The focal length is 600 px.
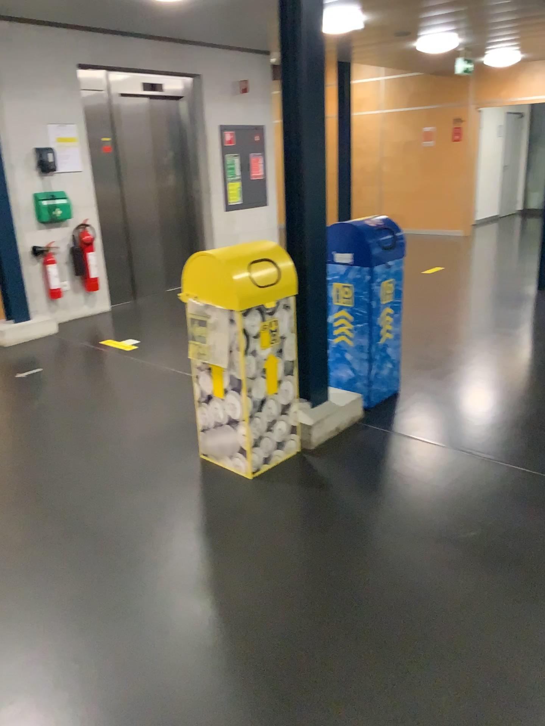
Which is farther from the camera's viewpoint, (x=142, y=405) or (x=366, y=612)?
(x=142, y=405)

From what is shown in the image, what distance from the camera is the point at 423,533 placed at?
2.37m

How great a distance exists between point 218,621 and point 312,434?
1309 millimetres

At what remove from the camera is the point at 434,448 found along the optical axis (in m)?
3.04

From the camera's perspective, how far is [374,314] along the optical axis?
11.3 feet

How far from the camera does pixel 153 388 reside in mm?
4000

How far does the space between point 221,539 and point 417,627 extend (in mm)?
834

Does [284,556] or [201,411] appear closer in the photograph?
[284,556]

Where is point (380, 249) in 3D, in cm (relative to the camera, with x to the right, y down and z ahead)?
(60, -58, 333)

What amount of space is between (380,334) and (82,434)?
1762 mm

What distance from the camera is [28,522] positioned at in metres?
2.57

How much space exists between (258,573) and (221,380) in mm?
931

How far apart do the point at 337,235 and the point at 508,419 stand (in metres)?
1.39

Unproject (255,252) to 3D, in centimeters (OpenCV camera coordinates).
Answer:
(-7, -46, 271)

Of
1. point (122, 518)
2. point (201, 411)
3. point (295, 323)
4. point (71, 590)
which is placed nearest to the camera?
point (71, 590)

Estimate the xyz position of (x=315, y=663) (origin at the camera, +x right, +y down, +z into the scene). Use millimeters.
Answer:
(130, 916, 1792)

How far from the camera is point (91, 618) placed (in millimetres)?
2012

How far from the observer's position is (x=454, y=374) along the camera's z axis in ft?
13.1

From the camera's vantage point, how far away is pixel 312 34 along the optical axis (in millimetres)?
2838

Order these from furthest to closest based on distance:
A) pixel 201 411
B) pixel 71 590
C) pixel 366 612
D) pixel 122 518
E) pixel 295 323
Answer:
pixel 295 323, pixel 201 411, pixel 122 518, pixel 71 590, pixel 366 612

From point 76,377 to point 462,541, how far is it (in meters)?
2.92

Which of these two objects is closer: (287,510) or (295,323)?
(287,510)

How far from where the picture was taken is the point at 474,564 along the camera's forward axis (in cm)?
219
